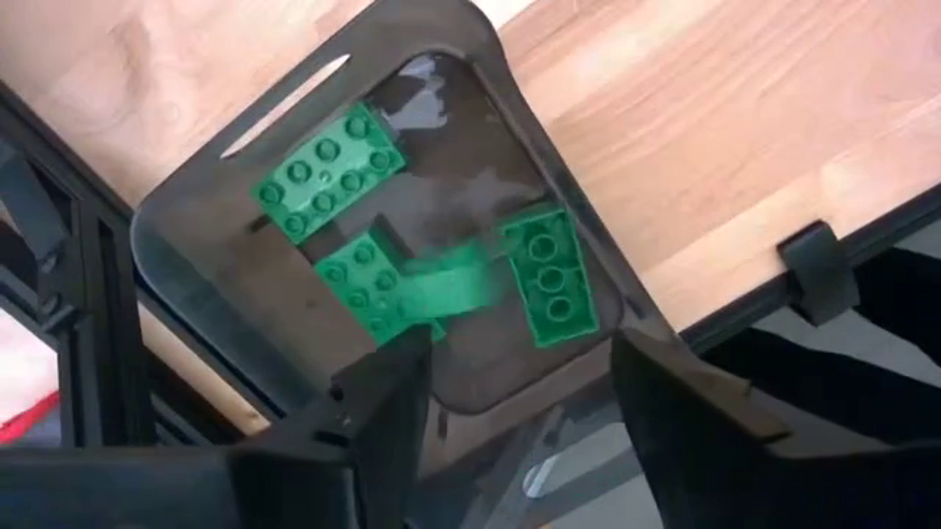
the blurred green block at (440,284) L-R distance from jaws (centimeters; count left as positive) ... +2.5
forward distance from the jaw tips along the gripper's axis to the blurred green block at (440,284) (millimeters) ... 97
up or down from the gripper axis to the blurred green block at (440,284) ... down
